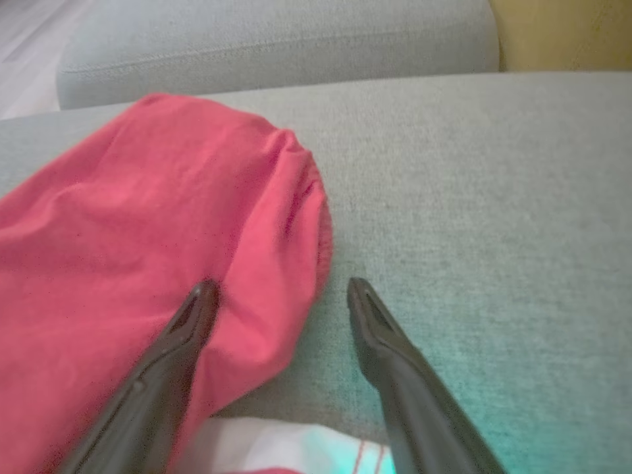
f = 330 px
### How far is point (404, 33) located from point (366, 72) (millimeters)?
Roughly 51 millimeters.

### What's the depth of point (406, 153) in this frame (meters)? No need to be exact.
Roughly 0.17 meters.

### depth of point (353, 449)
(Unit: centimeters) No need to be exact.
Roughly 8 centimeters.

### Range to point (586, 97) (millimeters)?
Roughly 203 millimeters.

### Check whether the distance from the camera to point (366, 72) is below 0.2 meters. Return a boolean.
False

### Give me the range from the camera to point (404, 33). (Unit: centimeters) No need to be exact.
Roughly 36 centimeters.

